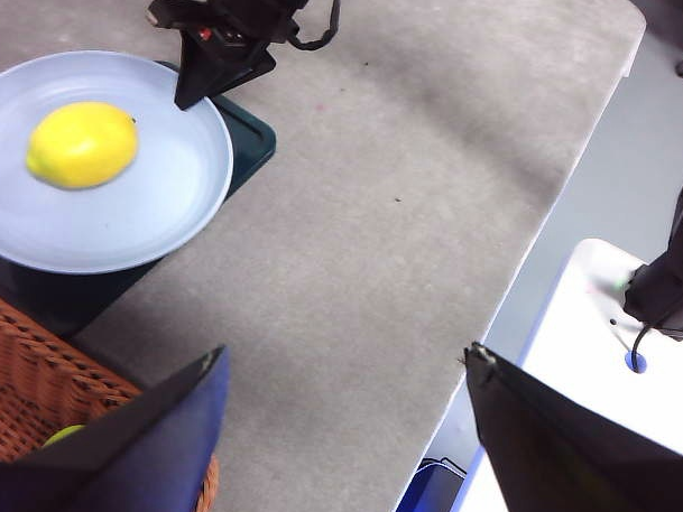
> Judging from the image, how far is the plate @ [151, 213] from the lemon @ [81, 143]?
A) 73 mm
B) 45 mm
A
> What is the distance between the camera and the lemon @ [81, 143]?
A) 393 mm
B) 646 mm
A
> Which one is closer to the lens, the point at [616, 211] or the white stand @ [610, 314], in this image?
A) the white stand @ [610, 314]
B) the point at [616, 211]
A
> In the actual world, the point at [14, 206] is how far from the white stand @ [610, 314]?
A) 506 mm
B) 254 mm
A
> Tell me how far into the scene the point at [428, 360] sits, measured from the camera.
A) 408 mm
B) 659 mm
A
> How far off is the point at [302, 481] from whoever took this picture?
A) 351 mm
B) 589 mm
A
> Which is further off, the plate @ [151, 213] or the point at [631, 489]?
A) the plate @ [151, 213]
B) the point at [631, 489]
A
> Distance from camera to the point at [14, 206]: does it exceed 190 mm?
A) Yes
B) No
A
